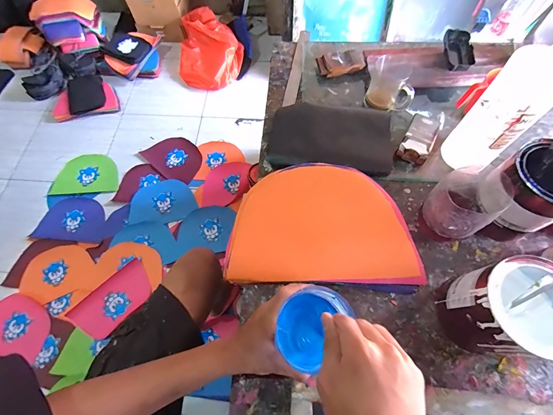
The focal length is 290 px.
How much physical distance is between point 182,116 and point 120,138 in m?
0.311

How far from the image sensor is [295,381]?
15.38 inches

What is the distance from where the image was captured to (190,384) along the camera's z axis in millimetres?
380

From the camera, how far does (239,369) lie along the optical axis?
0.388 m

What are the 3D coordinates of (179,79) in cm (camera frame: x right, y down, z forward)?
(-52.7, -69.6, 158.5)

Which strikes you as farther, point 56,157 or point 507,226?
point 56,157

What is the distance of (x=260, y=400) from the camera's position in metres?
0.418

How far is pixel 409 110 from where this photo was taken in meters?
0.637

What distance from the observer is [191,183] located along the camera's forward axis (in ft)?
4.202

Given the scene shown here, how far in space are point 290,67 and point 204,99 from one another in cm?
91.2

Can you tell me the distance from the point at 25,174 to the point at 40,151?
0.470 ft

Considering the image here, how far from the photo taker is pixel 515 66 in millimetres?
399

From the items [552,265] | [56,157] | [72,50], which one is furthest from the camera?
[72,50]

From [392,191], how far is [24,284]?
4.525ft

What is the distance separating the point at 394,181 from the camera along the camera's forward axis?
0.551m

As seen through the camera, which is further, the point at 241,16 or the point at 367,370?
the point at 241,16

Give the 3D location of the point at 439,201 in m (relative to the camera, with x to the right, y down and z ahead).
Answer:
(0.249, -0.010, 0.453)

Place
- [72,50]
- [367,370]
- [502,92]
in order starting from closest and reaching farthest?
[367,370]
[502,92]
[72,50]

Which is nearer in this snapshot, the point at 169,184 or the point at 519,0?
the point at 169,184

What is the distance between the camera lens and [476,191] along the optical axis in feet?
1.614

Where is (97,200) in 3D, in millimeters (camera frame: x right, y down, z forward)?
(-789, -31, 1286)

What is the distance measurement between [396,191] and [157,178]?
3.515 feet

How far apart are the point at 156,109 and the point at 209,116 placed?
285 mm
